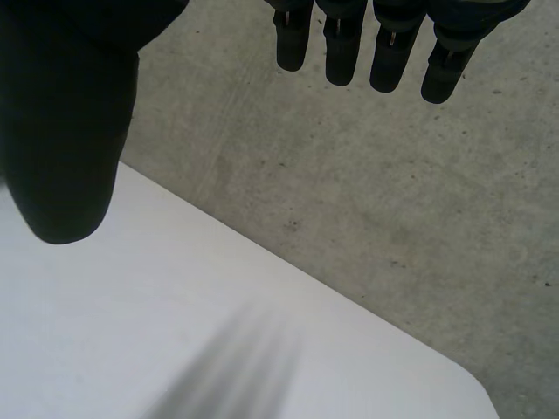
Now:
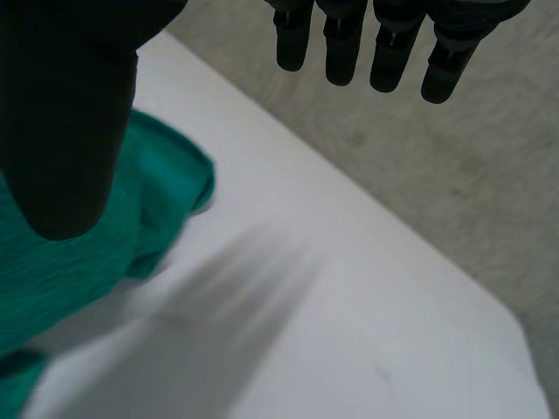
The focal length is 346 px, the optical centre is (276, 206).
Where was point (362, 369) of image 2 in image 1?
out of view
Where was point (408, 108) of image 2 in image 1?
[334, 192]
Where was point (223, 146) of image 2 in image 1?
[157, 256]
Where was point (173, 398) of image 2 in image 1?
out of view
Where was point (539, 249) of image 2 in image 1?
[478, 305]
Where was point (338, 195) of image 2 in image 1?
[283, 286]
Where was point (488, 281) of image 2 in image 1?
[442, 345]
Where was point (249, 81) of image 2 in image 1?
[180, 182]
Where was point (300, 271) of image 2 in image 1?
[254, 386]
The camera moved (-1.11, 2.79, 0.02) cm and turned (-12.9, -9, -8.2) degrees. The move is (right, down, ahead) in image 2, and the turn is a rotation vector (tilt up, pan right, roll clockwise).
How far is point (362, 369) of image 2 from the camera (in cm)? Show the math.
In image 1: out of view, so can't triangulate
Depth ≈ 32.5 cm
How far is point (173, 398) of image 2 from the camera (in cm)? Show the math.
In image 1: out of view, so can't triangulate
Depth ≈ 22.2 cm
